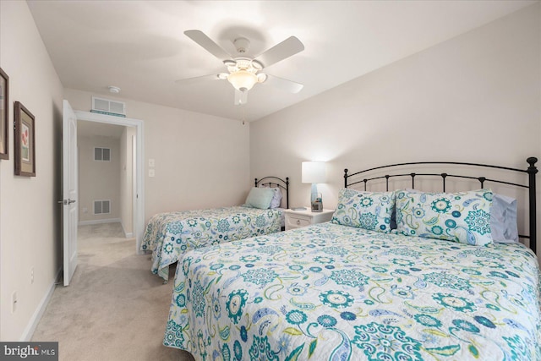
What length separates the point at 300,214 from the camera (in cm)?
315

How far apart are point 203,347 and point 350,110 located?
9.48 ft

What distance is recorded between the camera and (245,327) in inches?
37.9

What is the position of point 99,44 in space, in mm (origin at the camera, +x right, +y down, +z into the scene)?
(-1615, -1284, 2270)

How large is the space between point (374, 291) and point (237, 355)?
2.10 ft

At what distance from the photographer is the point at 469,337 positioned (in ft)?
2.43

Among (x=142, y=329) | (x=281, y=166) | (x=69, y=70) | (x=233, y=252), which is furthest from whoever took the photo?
(x=281, y=166)

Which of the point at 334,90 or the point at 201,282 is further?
the point at 334,90

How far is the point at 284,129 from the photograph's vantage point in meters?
4.17

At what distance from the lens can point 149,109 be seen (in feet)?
12.9

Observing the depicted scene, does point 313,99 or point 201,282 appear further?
point 313,99

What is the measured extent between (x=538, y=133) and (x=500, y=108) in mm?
310

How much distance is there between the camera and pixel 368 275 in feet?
4.03

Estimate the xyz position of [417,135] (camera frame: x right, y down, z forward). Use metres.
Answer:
(1.50, -0.46, 2.46)

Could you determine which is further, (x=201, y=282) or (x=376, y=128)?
(x=376, y=128)

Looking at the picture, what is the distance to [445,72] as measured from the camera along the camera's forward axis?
7.40 ft

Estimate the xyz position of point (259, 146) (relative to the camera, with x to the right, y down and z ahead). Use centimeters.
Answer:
(-21, -67, 479)

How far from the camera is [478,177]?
2.08 metres

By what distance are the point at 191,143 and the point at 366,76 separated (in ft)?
9.96

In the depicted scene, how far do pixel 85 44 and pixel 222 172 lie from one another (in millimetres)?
2850

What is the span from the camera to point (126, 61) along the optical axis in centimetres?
258

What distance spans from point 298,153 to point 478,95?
7.52ft

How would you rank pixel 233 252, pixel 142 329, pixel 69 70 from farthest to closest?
pixel 69 70 → pixel 142 329 → pixel 233 252
